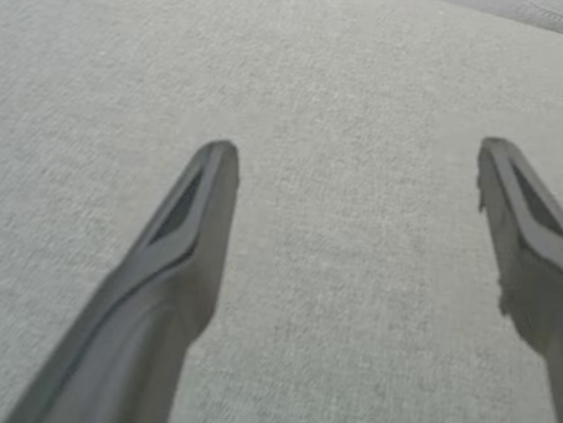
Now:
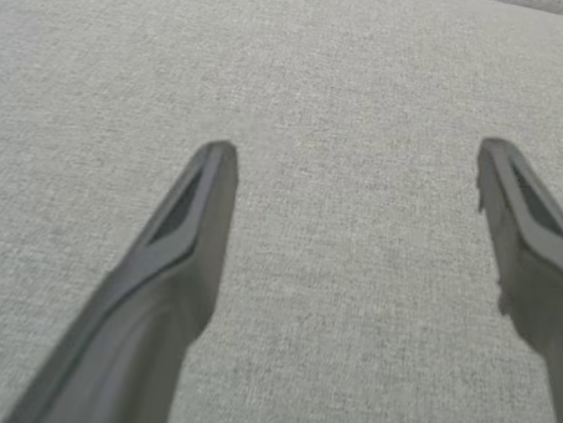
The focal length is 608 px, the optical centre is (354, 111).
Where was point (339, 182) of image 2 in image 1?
[371, 175]
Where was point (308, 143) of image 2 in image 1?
[344, 138]
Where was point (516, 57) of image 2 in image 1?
[538, 75]
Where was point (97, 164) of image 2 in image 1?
[156, 143]
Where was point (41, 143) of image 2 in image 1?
[107, 121]
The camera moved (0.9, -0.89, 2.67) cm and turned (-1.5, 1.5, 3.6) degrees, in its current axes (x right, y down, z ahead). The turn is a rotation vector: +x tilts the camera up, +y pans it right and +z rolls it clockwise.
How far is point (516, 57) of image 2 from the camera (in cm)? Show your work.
In image 1: (538, 75)
Lens distortion: small
Corrected for the turn = (538, 75) rotated by (1.5, -1.5, -3.6) degrees = (518, 48)
Parallax in y = 48 - 57 = -9 px, too small to triangulate
Depth by eye ≈ 38.9 cm
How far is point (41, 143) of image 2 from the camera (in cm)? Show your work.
In image 1: (107, 121)
Lens distortion: small
Corrected for the turn = (107, 121) rotated by (1.5, -1.5, -3.6) degrees = (89, 121)
Parallax in x = 89 - 41 = 48 px
Pixels from centre = 89 - 354 = -265 px
Depth = (focal length * move right - pixels from centre * move ahead) / parallax = (608 * 0.9 - (-265) * 2.67) / 48 = (547.2 - (-707.55)) / 48 = 1254.75 / 48 = 26.1 cm
